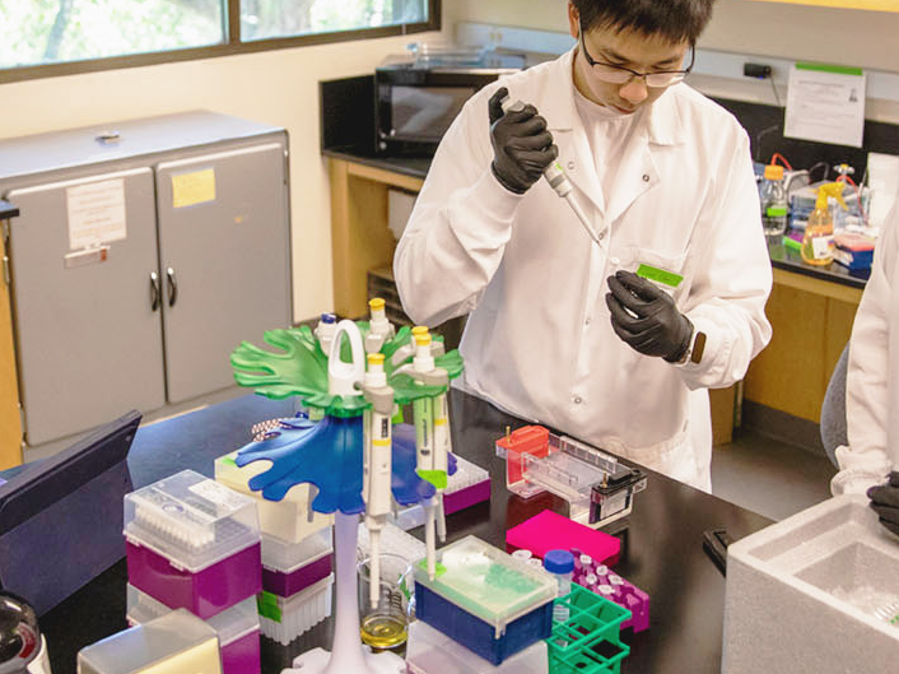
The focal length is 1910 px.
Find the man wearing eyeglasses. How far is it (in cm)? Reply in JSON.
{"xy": [622, 218], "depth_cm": 241.0}
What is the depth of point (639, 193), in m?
2.39
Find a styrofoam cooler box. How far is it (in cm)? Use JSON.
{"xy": [897, 646], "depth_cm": 163.3}
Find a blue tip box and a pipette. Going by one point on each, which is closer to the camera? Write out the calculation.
Blue tip box: at (485, 599), depth ≈ 169.3 cm
Pipette: at (555, 175), depth ≈ 222.1 cm
Comparison: 169.3 < 222.1
Closer to the camera: blue tip box
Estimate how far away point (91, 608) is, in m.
1.99
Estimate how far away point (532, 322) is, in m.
2.44
